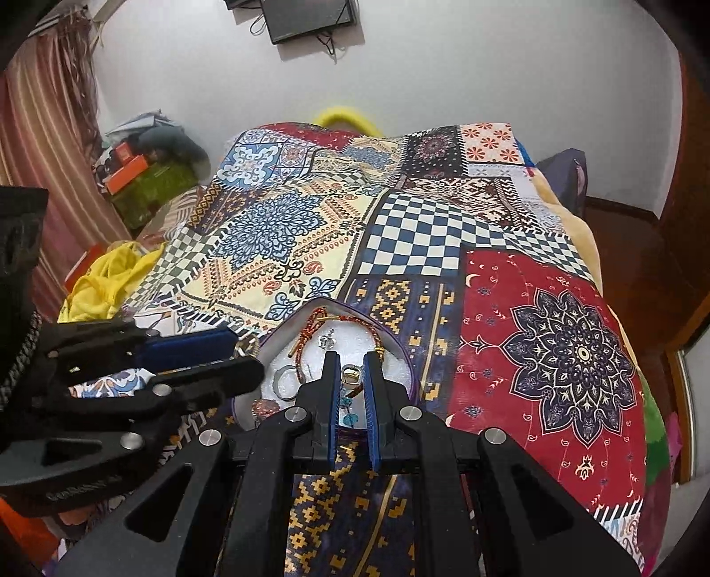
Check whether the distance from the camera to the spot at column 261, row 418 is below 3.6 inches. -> nope
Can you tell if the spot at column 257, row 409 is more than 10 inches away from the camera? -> nope
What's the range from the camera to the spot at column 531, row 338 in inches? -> 5.8 inches
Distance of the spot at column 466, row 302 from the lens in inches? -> 7.1 inches
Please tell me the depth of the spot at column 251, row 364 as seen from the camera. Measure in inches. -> 4.4 inches
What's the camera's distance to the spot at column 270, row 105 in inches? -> 45.1 inches
